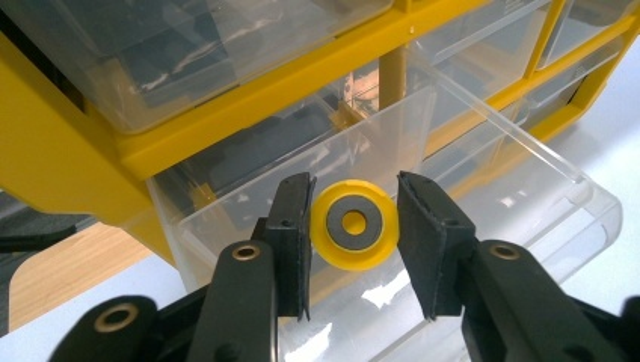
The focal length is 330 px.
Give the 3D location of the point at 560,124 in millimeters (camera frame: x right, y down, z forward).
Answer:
(242, -57, 328)

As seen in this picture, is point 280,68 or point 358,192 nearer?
point 358,192

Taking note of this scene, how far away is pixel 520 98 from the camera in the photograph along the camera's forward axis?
0.240 meters

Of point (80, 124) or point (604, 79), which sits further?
point (604, 79)

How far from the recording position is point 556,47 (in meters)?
0.229

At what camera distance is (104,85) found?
9.6 cm

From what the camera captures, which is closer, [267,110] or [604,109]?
[267,110]

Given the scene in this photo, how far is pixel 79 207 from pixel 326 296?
0.218 meters

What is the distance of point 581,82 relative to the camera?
32.3 centimetres

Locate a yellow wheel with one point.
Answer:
(355, 231)

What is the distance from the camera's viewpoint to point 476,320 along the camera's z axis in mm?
69

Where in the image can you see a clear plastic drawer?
[483, 172]

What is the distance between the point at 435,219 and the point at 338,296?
0.738ft

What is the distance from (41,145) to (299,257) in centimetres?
7.3

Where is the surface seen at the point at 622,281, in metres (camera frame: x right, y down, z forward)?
(0.240, 0.080, 0.259)

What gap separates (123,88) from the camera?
0.100 m

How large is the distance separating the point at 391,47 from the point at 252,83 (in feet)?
0.199

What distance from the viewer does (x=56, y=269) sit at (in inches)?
14.03

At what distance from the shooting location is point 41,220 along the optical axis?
125.1 centimetres
